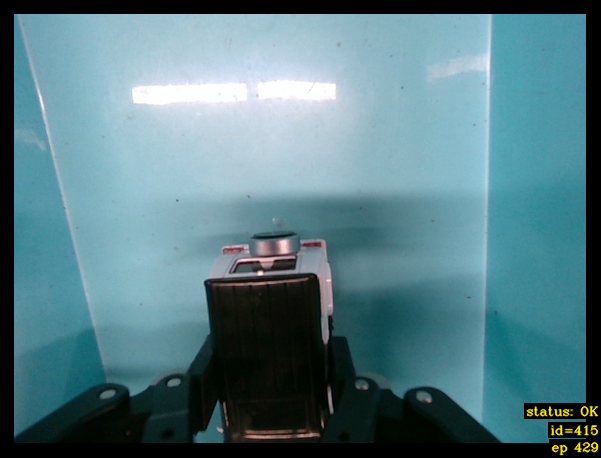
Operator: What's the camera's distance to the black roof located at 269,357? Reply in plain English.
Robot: The camera is separated from the black roof located at 269,357 by 0.132 meters.
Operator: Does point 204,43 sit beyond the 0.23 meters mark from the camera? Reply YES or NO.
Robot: NO
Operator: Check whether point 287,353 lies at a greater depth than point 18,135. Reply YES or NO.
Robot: NO
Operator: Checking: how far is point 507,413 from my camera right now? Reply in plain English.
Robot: By my estimate, point 507,413 is 0.179 meters from the camera.
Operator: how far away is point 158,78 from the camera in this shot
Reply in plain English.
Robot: The photo places point 158,78 at a depth of 0.165 meters.
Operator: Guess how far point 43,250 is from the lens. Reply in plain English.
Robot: The camera's distance to point 43,250 comes out to 0.163 meters.
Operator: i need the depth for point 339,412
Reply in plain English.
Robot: Point 339,412 is at a depth of 0.097 meters.
